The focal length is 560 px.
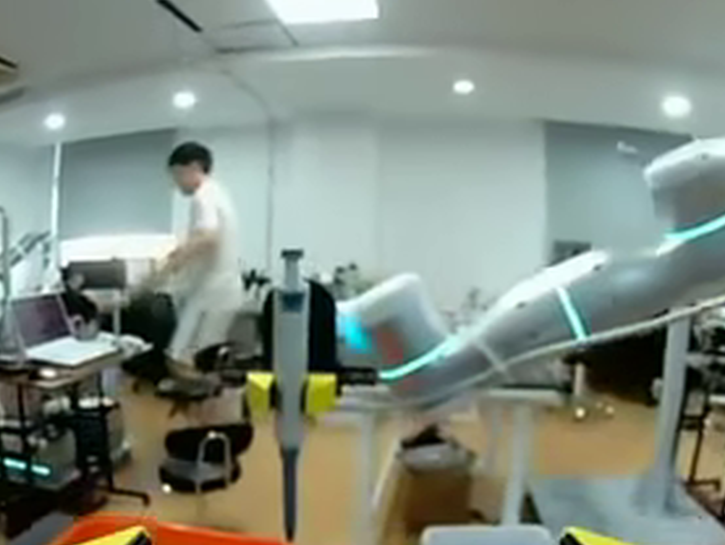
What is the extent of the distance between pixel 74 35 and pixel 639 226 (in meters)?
5.128

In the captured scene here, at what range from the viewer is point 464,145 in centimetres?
520.9

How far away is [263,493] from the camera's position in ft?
8.273

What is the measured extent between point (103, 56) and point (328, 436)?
10.350ft

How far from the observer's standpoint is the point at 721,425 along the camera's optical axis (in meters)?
3.415

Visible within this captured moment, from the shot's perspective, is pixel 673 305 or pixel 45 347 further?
pixel 45 347

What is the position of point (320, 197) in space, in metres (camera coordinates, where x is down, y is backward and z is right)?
(-0.722, -5.324, -0.399)

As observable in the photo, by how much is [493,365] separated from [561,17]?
3.146m

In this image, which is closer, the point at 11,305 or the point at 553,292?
the point at 553,292

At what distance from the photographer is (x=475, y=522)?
2.110 metres

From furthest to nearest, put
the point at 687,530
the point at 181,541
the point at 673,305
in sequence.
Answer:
the point at 687,530, the point at 673,305, the point at 181,541

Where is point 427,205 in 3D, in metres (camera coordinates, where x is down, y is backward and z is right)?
(-0.639, -5.251, 0.621)

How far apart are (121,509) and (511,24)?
352.9cm

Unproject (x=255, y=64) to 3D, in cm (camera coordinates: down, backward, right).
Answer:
(-151.9, -377.9, -76.0)

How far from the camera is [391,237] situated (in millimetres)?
5288

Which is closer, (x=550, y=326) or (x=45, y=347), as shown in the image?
(x=550, y=326)

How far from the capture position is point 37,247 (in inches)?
124.68

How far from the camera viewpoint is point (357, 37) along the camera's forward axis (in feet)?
11.896

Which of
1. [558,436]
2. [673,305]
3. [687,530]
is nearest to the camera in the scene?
[673,305]

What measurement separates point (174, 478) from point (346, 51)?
3001 mm

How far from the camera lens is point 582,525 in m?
1.935

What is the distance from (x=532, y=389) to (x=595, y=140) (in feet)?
13.846

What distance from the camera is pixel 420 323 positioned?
25.26 inches
